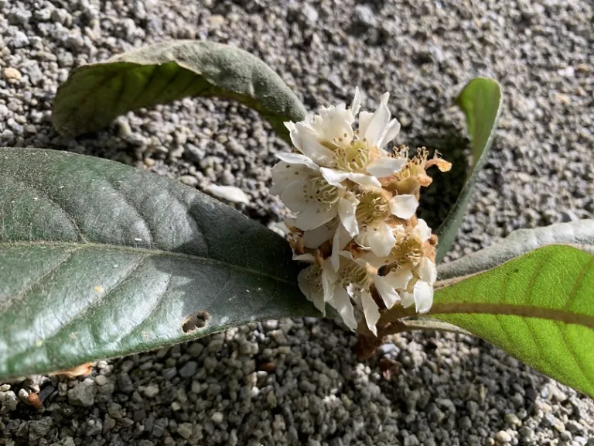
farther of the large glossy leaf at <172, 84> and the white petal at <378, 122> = The large glossy leaf.
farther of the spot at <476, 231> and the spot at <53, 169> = The spot at <476, 231>.
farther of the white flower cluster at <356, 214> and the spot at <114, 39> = The spot at <114, 39>.
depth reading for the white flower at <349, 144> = 161 mm.
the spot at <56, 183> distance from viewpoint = 157 mm.
